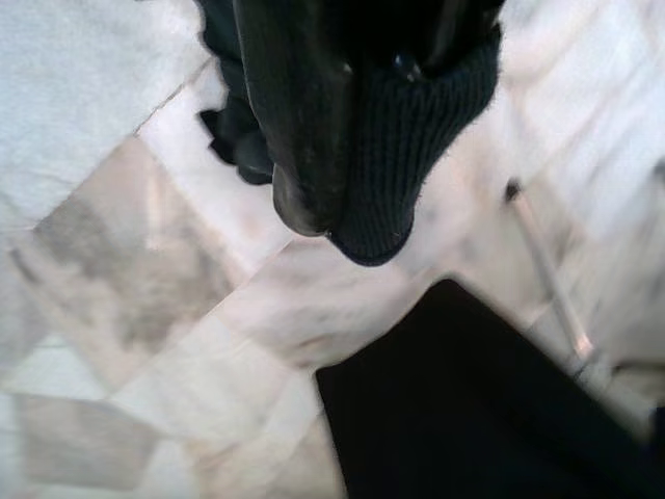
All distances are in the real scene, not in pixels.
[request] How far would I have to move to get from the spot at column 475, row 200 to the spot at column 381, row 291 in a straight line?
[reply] 25.2 centimetres
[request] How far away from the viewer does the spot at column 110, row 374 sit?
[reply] 79.9 centimetres
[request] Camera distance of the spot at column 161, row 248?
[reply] 70.5 centimetres
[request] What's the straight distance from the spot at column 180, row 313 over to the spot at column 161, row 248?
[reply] 13.3 centimetres
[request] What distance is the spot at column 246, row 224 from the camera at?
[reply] 71.7 centimetres
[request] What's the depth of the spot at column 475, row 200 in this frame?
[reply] 79.2 centimetres
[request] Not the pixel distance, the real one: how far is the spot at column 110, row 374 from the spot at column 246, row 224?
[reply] 40.8 centimetres
